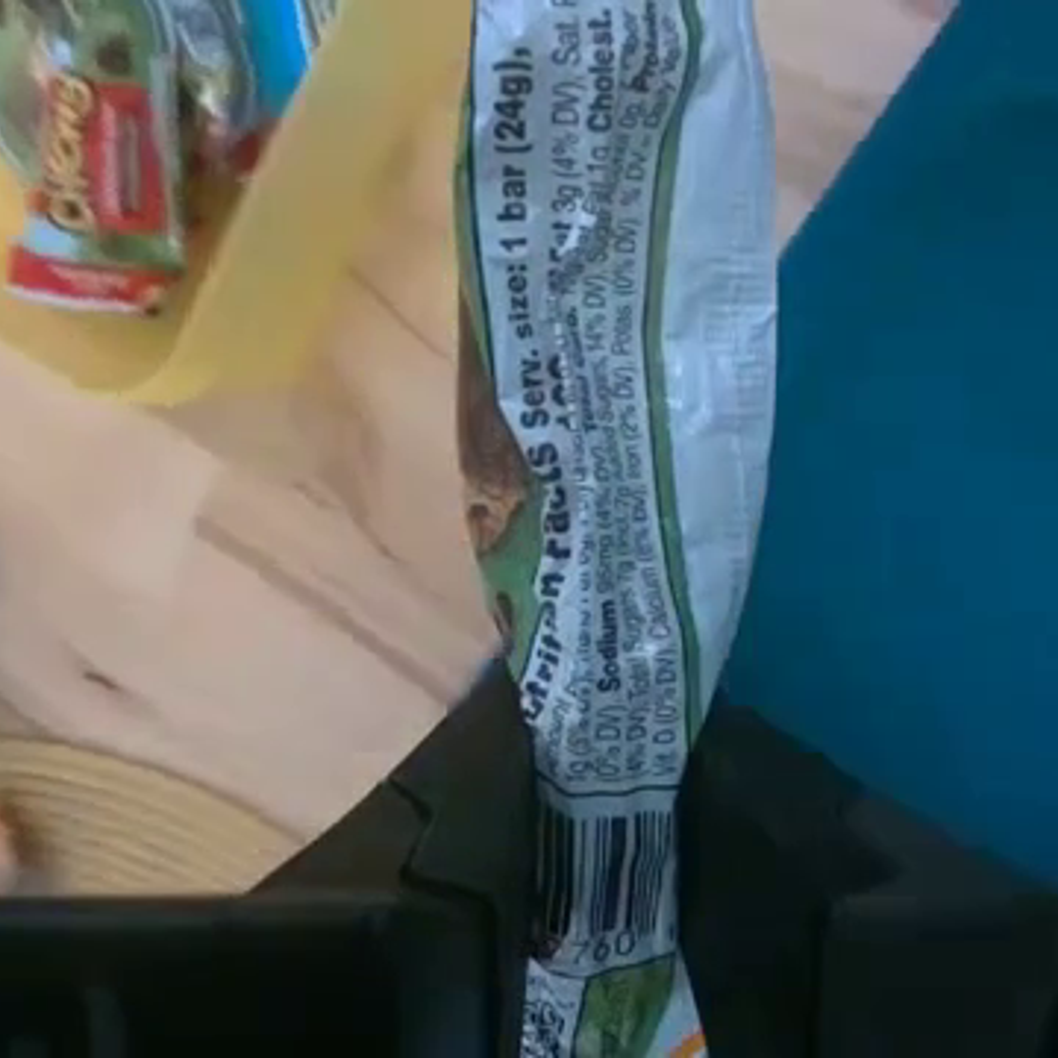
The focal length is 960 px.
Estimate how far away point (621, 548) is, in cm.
7.3
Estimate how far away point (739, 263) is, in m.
0.08
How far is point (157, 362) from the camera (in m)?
0.25
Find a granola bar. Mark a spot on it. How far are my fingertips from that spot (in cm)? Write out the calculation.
Where the fingertips would meet: at (588, 698), depth ≈ 10.9 cm
Granola bar: at (615, 412), depth ≈ 7.3 cm
Ahead = object depth - fingertip depth = 7.3 - 10.9 = -3.6 cm
Right of the fingertips ≈ -0.1 cm
Down from the fingertips ≈ -2.8 cm
Straight-line distance = sqrt(ahead^2 + right^2 + down^2) = sqrt((-3.6)^2 + (-0.1)^2 + (-2.8)^2) = 4.6 cm
